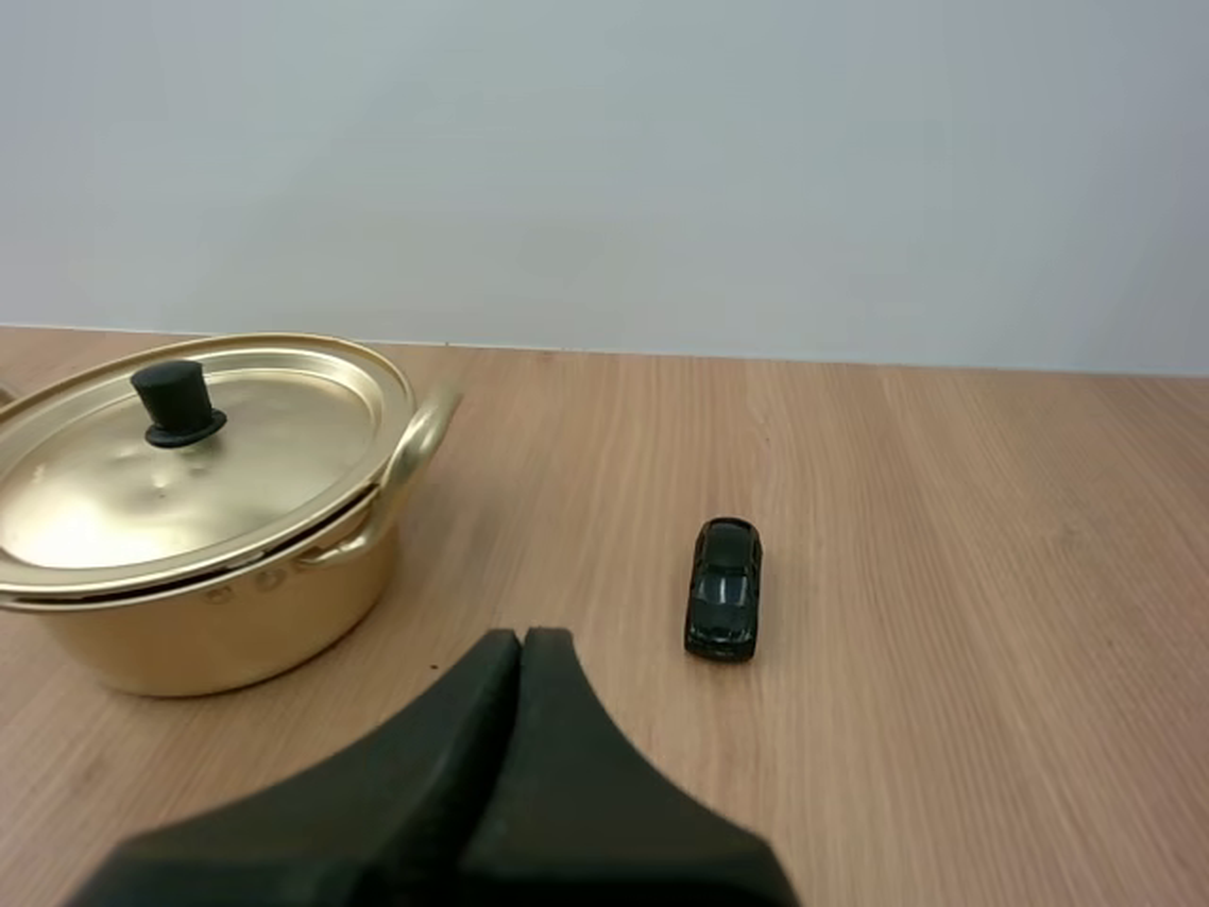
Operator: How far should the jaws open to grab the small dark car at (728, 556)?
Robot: ~3 cm
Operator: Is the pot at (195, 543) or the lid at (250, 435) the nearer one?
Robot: the pot
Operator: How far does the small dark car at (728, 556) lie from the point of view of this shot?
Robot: ~30 cm
